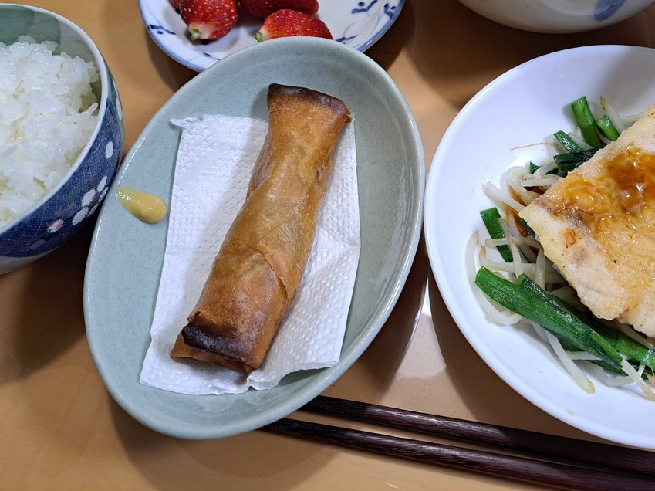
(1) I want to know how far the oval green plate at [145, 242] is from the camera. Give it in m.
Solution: about 0.392m
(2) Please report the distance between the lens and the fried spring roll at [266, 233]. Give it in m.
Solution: about 0.384m
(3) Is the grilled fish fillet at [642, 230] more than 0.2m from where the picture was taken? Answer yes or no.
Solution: yes
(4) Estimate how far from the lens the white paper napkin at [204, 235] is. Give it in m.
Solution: about 0.403m
